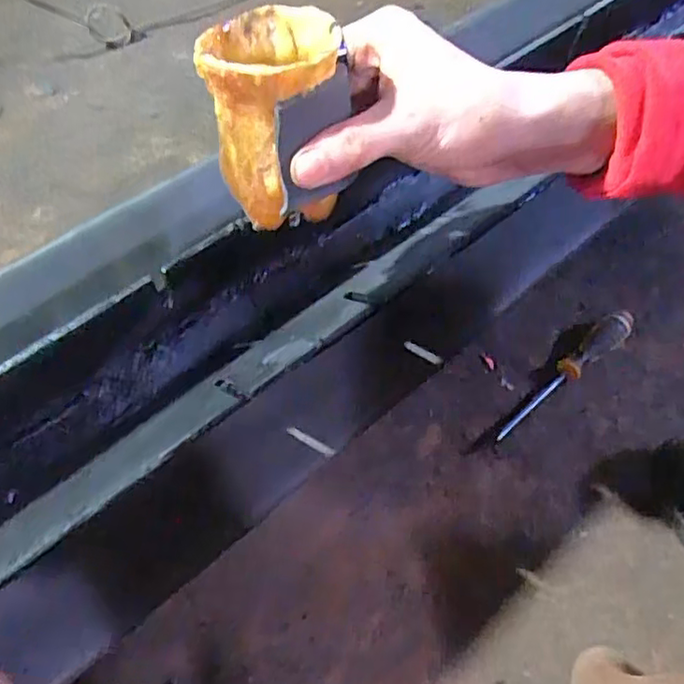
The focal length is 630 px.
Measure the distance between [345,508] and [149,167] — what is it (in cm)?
52.5

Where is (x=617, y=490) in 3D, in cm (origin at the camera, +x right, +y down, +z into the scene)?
(26.8, 14.5, 64.6)

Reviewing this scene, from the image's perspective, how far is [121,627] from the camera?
35.7 cm

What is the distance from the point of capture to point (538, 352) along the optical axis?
0.72m

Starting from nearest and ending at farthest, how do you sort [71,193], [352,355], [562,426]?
[352,355] → [562,426] → [71,193]

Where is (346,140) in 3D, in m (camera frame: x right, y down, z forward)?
(0.002, -0.083, 0.256)

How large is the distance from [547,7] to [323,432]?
0.44m

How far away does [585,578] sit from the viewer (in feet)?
2.00

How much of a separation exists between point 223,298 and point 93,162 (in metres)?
0.56

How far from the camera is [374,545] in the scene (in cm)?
61.1

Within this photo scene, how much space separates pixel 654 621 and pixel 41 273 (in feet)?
1.93

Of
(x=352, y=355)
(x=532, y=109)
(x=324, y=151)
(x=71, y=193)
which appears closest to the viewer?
(x=324, y=151)

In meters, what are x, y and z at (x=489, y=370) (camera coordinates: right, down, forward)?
(0.161, 0.030, 0.707)

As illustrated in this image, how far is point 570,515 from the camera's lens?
63.9 cm

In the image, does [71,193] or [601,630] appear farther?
[71,193]

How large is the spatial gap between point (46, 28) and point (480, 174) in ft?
2.83

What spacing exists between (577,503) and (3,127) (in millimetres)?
862

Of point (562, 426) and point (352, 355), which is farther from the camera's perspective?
point (562, 426)

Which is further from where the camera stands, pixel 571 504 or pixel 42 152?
pixel 42 152

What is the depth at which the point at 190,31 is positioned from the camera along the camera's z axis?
3.180ft

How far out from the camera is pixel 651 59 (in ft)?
1.00

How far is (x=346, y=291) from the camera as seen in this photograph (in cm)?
40.9

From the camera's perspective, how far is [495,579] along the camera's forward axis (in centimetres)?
60.8
